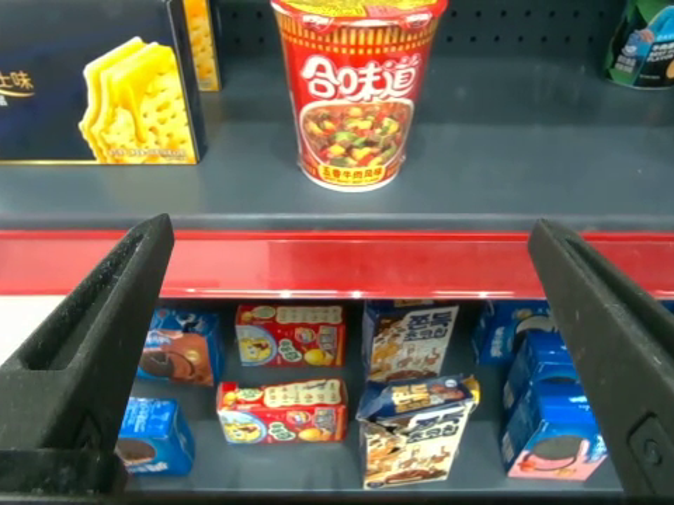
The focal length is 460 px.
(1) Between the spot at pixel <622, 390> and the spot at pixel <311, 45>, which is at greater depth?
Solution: the spot at pixel <311, 45>
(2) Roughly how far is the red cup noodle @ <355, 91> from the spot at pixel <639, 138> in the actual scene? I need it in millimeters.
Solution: 254 mm
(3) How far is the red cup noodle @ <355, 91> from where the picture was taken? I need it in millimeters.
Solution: 244 mm
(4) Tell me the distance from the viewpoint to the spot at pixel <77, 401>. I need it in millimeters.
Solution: 73 mm
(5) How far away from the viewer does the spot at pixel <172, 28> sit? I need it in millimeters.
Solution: 252 mm
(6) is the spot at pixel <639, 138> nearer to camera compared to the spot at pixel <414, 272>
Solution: no
